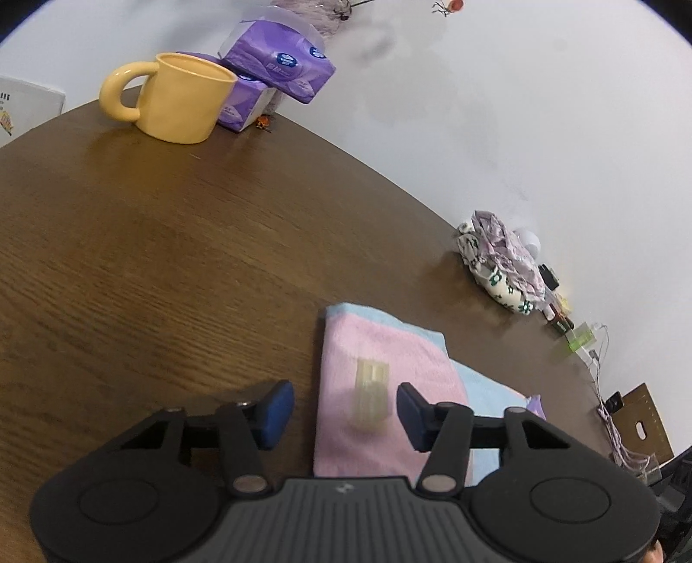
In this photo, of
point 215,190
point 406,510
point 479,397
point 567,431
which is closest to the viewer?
point 406,510

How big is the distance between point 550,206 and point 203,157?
0.766 m

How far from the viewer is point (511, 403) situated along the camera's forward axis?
316 millimetres

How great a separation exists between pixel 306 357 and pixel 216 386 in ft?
0.209

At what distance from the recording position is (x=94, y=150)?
181 mm

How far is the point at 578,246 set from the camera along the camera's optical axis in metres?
0.731

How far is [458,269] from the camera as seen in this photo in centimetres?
49.8

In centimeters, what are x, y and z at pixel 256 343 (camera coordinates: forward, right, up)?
(18.0, -5.2, -1.7)

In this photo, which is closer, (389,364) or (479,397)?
(389,364)

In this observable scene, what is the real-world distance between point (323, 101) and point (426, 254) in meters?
0.359

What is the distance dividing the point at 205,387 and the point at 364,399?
0.270ft

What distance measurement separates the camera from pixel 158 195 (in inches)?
7.92

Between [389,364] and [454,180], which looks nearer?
[389,364]

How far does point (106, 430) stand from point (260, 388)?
3.30 inches

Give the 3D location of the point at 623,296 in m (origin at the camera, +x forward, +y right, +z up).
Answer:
(0.854, 1.015, 0.063)

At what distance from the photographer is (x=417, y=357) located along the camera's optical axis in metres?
0.203

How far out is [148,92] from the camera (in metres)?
0.207

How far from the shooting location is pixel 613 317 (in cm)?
92.3

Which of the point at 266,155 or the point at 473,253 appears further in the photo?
the point at 473,253

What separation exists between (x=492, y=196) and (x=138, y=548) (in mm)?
780

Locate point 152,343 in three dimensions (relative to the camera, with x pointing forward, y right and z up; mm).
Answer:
(139, -97, -15)

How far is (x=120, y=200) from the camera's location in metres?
0.174

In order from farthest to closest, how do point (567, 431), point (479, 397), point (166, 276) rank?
point (567, 431) > point (479, 397) > point (166, 276)
